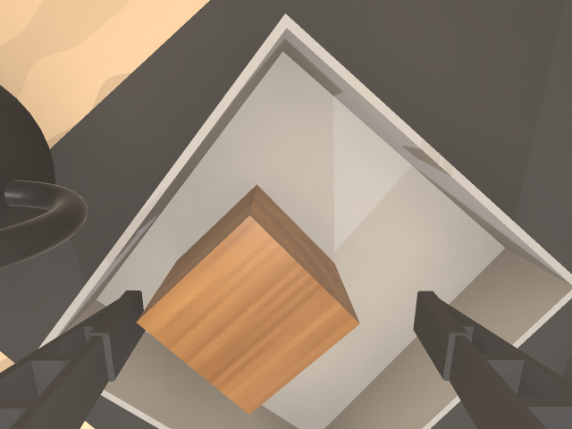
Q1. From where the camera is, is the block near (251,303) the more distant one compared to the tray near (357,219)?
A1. No

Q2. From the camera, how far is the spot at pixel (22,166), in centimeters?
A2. About 14.3 cm

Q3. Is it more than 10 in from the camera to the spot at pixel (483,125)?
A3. No

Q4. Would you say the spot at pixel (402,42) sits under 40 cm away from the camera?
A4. Yes

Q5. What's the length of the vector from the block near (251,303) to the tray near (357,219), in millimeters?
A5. About 72 mm

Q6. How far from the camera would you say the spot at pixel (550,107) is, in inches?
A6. About 6.5 in

